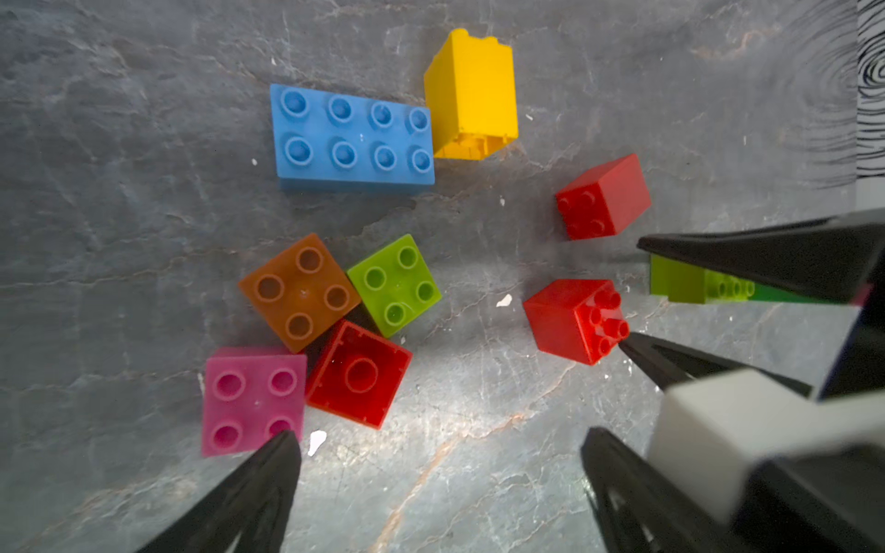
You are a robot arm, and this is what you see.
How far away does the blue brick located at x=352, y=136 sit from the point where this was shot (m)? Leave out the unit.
0.124

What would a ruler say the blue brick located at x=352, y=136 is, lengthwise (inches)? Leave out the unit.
2.5

